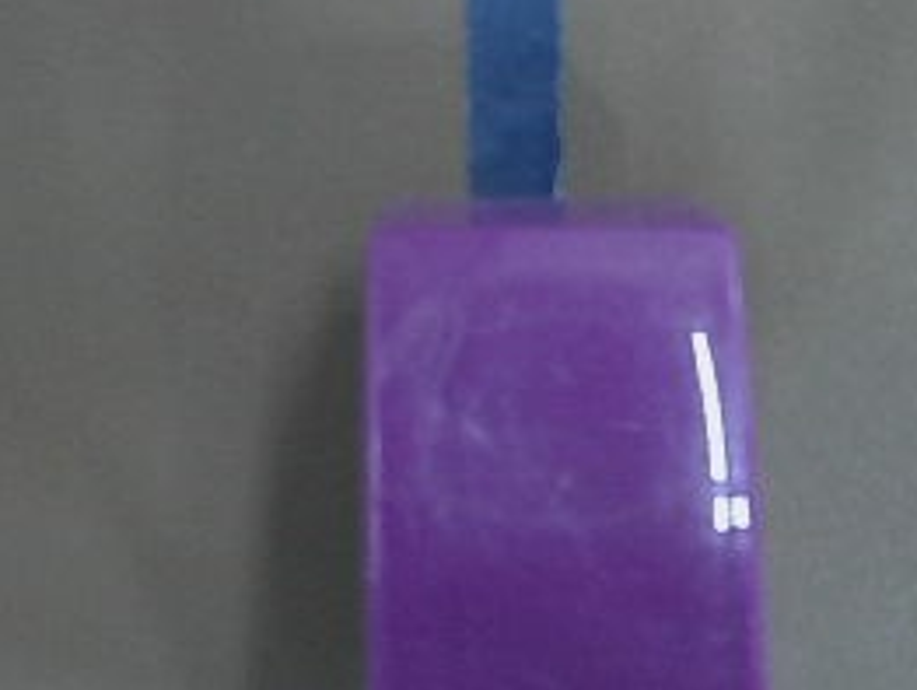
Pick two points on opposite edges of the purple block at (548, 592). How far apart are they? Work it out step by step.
Physical size: about 3.2 cm
Endpoints: (372, 594), (761, 590)
Apparent size = sqrt((761 - 372)^2 + (594 - 590)^2) = 389 px
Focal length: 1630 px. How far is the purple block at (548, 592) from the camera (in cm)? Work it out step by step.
Distance from the camera = focal length * physical size / apparent size = 1630 * 3.2 / 389 = 13.4 cm
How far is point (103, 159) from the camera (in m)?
0.169
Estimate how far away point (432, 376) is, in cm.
13.7
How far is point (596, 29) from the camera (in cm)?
16.7
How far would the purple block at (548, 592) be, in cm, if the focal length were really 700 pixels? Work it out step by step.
Distance from the camera = focal length * physical size / apparent size = 700 * 3.2 / 389 = 5.8 cm
